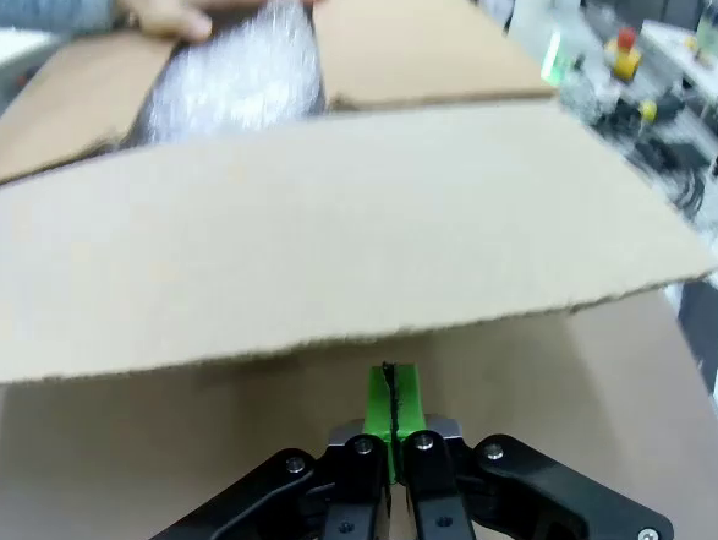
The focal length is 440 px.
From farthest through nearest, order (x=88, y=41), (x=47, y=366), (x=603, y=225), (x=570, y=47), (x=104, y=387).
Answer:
(x=570, y=47), (x=88, y=41), (x=104, y=387), (x=603, y=225), (x=47, y=366)

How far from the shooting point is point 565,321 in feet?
0.805

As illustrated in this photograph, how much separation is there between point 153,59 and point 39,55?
2.725ft

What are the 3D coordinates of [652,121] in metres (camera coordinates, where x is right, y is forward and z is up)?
(0.515, 0.626, 0.259)

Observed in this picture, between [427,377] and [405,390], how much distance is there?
0.101 meters

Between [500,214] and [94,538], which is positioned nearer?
[500,214]

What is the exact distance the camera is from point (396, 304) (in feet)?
0.341

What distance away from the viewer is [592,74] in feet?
2.239

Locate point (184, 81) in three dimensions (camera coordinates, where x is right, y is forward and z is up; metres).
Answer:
(-0.116, 0.260, 0.125)

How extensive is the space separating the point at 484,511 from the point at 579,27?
0.795m

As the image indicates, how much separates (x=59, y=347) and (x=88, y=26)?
362 mm

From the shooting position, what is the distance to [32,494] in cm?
17.8

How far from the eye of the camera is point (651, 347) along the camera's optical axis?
0.230 meters

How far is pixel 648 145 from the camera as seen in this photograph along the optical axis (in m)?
0.574

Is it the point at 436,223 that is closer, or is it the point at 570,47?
the point at 436,223

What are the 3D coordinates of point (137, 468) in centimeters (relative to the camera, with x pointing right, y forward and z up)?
(-11.6, 19.6, -10.4)

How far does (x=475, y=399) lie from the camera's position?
0.719 feet

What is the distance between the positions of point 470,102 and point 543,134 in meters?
0.047

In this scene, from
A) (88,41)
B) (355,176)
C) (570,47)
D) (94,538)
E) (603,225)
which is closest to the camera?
(603,225)

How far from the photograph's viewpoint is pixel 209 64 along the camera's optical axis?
0.269m

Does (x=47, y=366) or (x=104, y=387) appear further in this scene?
(x=104, y=387)

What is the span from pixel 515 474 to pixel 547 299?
4.3cm

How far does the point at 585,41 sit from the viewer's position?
0.636 m
